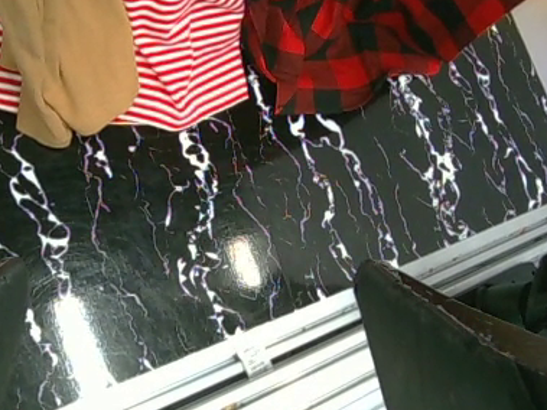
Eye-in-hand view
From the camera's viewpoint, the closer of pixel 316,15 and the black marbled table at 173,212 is the black marbled table at 173,212.
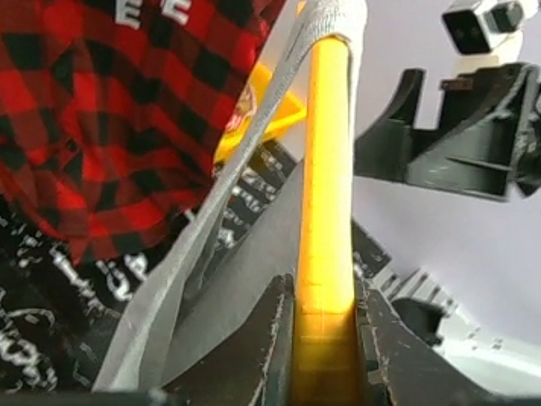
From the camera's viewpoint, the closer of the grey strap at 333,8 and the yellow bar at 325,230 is the yellow bar.
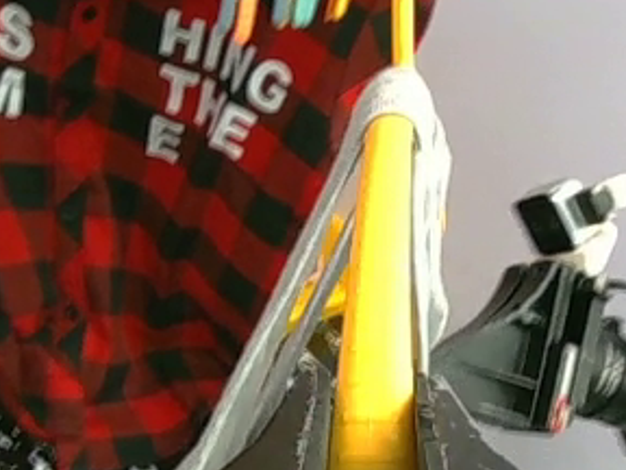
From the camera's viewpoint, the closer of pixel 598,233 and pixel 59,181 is pixel 598,233.
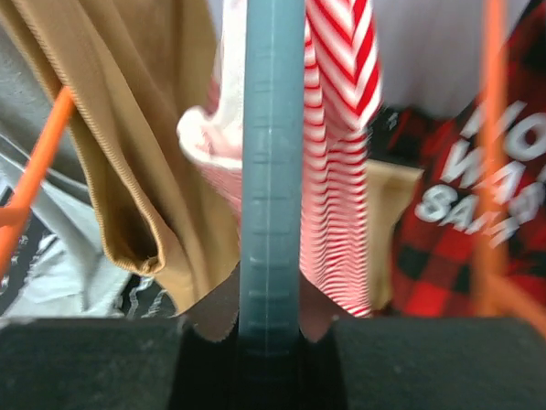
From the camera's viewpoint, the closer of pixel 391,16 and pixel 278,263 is pixel 278,263.
